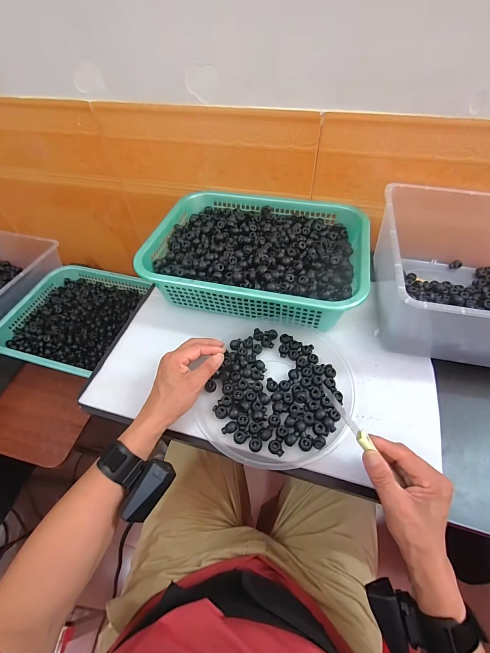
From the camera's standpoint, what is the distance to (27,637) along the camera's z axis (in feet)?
0.878

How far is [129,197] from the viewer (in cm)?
73.9

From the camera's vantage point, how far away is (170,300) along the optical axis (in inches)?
21.44

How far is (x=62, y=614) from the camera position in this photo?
30.5 cm

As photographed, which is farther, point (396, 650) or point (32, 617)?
point (396, 650)

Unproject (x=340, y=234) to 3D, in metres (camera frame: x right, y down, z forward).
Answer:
(0.190, -0.184, 0.596)

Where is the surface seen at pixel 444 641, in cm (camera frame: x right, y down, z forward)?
(19.0, 30.1, 28.5)

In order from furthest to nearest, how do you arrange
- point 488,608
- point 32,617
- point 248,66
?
point 488,608, point 248,66, point 32,617

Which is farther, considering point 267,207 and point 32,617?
point 267,207

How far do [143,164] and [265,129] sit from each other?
0.939 ft

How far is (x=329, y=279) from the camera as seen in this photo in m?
0.482

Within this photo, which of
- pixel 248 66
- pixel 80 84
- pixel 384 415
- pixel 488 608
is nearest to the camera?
pixel 384 415

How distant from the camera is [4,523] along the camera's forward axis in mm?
721

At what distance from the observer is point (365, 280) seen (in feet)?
1.508

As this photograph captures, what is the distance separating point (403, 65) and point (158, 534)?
809mm

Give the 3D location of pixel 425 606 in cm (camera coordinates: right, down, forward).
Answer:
(18.2, 28.2, 30.2)

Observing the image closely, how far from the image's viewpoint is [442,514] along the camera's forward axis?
30.8cm

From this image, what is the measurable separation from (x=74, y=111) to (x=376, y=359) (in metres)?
0.758

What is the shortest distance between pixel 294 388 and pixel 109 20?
2.156 feet

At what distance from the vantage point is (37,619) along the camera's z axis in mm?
278

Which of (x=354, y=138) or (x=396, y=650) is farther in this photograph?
(x=354, y=138)

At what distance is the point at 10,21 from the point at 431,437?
104.9cm

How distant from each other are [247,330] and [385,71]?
44.6cm
